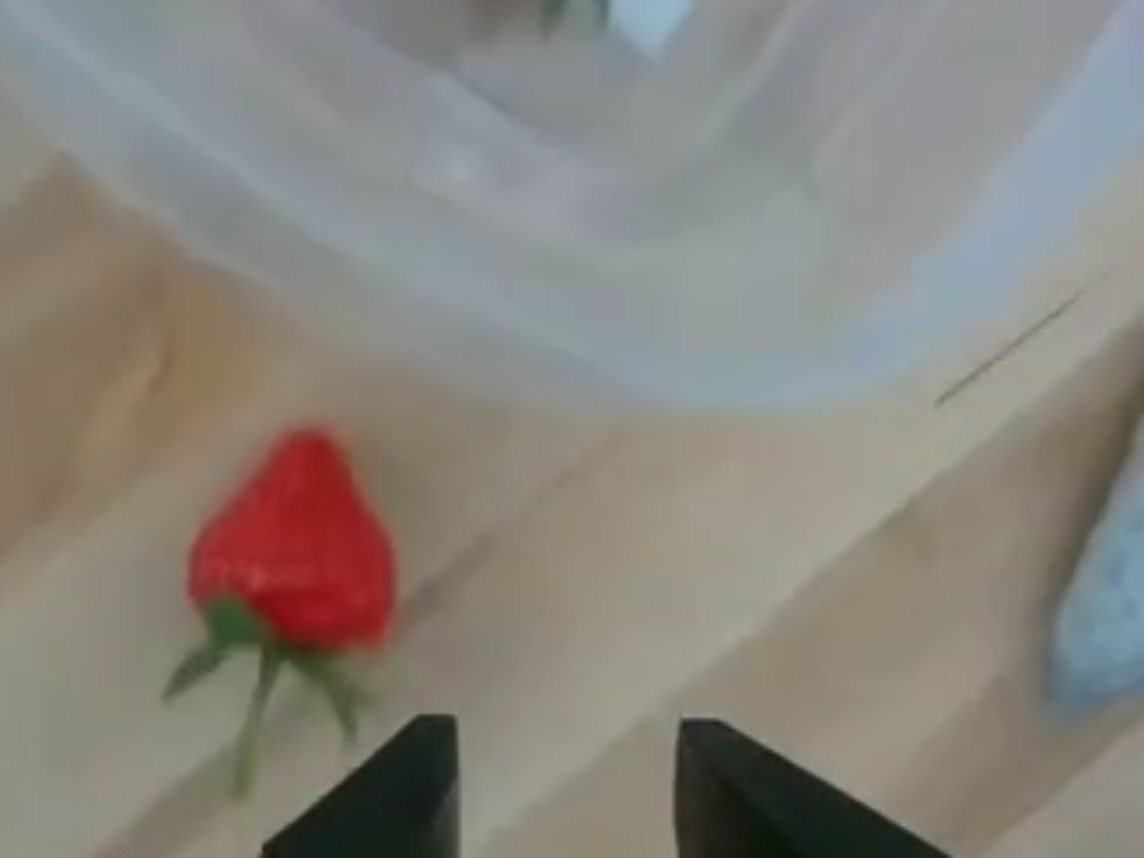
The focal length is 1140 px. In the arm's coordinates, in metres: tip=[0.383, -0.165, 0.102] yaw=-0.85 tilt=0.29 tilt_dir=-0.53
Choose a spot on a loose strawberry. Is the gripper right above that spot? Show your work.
Loose strawberry: at (292, 558)
Going straight down, the gripper lands at: (358, 514)
Gap right in the image: about -0.015 m
Gap up in the image: about -0.002 m
Image right, in the arm's axes = (cos(yaw), sin(yaw)) = (cos(-0.85), sin(-0.85)) = (0.660, -0.751)
Image up, in the arm's axes = (-sin(yaw), cos(yaw)) = (0.751, 0.660)
Move = gap right * image right + gap up * image up = -0.015 * (0.660, -0.751) + (-0.002) * (0.751, 0.660) = (-0.011, 0.010) m
New position = tip + move = (0.383, -0.165) + (-0.011, 0.010) = (0.372, -0.155) m
Length of the move = sqrt((-0.011)^2 + 0.010^2) = 0.015 m
Lined up (within 0.02 m)? 0.015 < 0.02, so yes
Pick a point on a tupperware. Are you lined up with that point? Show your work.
Tupperware: at (669, 243)
Going straight down, the gripper lands at: (358, 514)
Gap right in the image: about 0.060 m
Gap up in the image: about 0.050 m
Image right, in the arm's axes = (cos(yaw), sin(yaw)) = (cos(-0.85), sin(-0.85)) = (0.660, -0.751)
Image up, in the arm's axes = (-sin(yaw), cos(yaw)) = (0.751, 0.660)
Move = gap right * image right + gap up * image up = 0.060 * (0.660, -0.751) + 0.050 * (0.751, 0.660) = (0.077, -0.012) m
New position = tip + move = (0.383, -0.165) + (0.077, -0.012) = (0.460, -0.177) m
Length of the move = sqrt(0.077^2 + (-0.012)^2) = 0.078 m
Lined up (within 0.02 m)? 0.078 >= 0.02, so no
